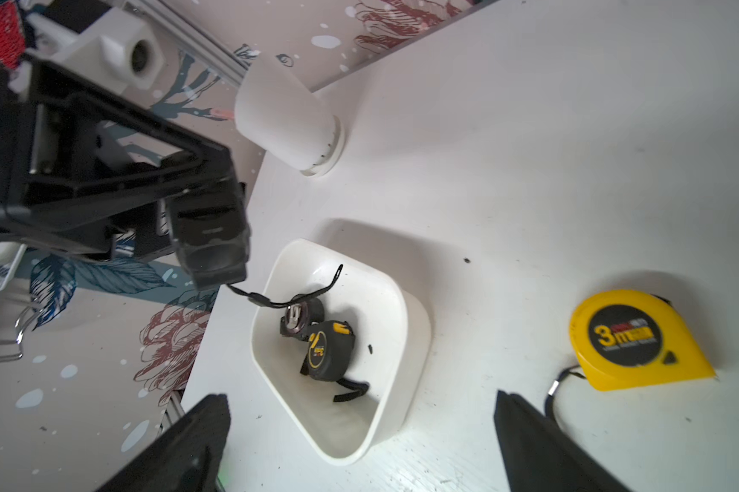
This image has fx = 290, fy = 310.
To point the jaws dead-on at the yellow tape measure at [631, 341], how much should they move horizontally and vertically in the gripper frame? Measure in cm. Shift 16.6 cm to the right and 4.1 cm down.
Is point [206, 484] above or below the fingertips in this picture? Point [206, 484] appears below the fingertips in the picture.
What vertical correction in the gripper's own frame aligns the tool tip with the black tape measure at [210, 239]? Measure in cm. In the end effector's frame, the vertical correction needed to align with the black tape measure at [210, 239] is 2.8 cm up.
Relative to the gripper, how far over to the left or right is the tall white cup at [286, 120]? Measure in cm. Around 10.9 cm to the left.
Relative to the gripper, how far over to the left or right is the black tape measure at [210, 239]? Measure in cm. Around 7.3 cm to the left.
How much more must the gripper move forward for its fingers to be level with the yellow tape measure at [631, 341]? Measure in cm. About 7.1 cm along the axis.
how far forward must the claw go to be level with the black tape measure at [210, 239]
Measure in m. About 0.063 m, forward only.
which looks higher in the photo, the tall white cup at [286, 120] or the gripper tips The tall white cup at [286, 120] is higher in the photo.
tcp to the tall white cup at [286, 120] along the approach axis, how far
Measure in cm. Around 38.4 cm to go.
